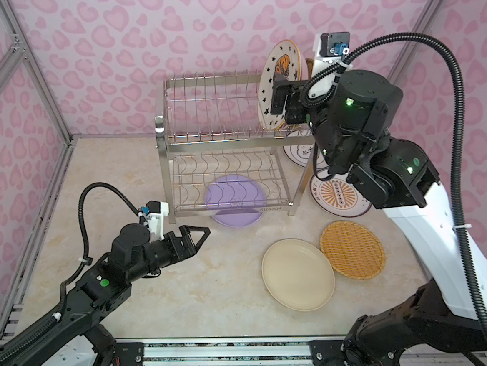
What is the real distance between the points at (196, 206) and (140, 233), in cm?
39.4
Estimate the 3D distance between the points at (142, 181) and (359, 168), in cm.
81.3
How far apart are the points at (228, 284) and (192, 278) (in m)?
0.103
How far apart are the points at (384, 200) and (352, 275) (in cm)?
57.7
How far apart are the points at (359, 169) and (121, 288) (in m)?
0.449
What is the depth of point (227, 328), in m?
0.796
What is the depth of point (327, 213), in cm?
98.6
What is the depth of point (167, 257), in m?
0.665
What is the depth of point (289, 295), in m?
0.836
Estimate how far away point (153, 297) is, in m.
0.844
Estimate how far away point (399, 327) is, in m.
0.522
